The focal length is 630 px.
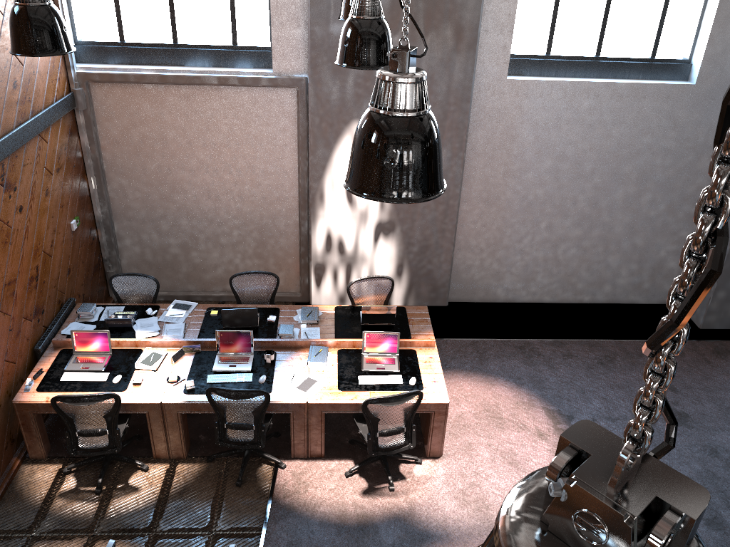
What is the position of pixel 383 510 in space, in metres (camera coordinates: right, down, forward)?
(0.17, 2.19, 5.85)

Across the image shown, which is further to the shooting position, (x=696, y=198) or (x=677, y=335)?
(x=696, y=198)

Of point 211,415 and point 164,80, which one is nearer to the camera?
point 211,415

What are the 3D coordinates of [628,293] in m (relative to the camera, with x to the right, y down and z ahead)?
(3.83, 0.29, 9.19)

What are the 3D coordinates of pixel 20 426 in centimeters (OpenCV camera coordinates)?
(-328, 146, 602)

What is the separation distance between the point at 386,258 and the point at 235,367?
2802 mm

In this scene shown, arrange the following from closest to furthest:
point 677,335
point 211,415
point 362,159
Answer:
point 677,335 → point 362,159 → point 211,415

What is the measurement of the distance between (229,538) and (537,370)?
4157mm

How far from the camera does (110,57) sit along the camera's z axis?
748 centimetres

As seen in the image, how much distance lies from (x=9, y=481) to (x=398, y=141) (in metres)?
5.51

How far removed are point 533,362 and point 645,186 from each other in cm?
282

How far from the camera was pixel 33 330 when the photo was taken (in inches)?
257

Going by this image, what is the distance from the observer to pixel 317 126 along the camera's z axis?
24.5 feet

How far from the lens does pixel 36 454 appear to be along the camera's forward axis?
6.22m

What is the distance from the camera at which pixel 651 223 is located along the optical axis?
8.65 m

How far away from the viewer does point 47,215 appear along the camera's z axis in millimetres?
6833

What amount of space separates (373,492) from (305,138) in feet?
13.9

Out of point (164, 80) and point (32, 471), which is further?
point (164, 80)

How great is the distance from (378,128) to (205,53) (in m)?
5.75

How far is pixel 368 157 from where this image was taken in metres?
2.53

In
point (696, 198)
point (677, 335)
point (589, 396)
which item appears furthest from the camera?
point (696, 198)

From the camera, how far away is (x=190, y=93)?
7538 mm

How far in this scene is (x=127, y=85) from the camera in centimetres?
746
